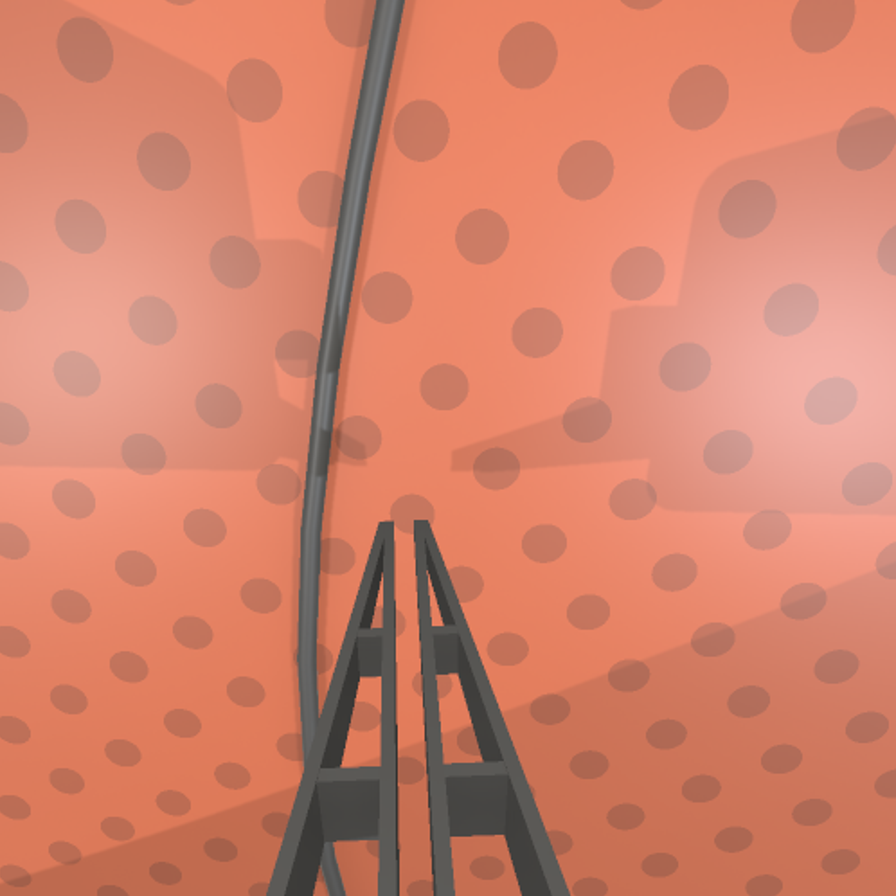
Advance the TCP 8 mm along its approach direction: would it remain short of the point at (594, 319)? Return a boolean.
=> true
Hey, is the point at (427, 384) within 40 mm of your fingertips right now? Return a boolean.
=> true
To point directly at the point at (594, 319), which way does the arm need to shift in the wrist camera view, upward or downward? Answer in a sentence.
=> Shift up.
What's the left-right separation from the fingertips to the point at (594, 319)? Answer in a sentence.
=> That's 33 mm to the right.
